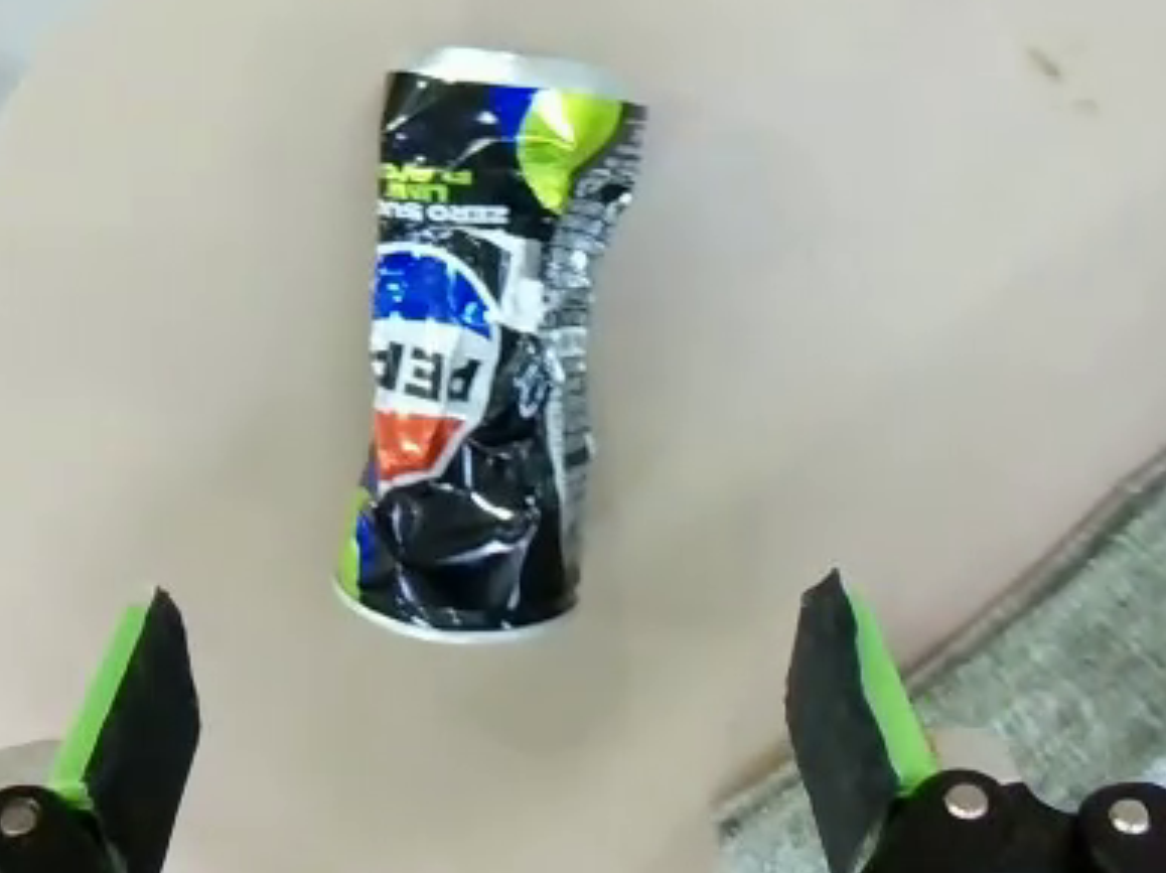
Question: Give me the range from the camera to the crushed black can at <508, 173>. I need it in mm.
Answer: 193 mm

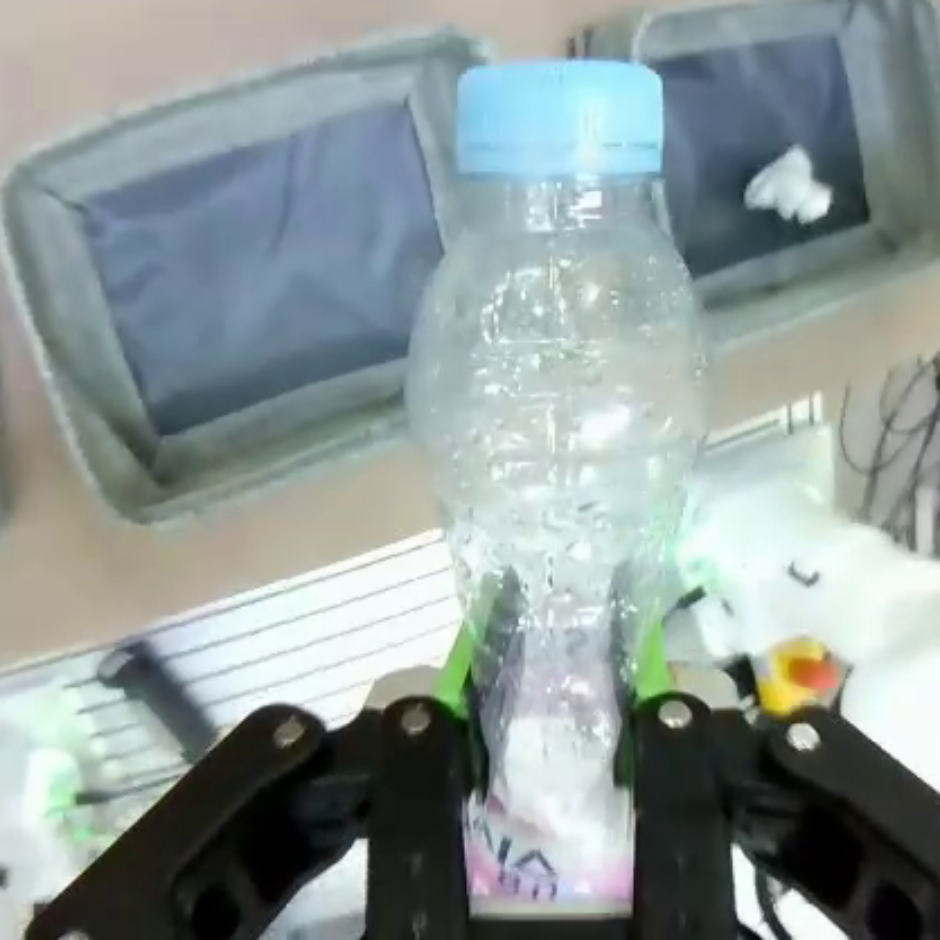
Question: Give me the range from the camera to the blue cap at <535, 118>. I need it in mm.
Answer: 97 mm

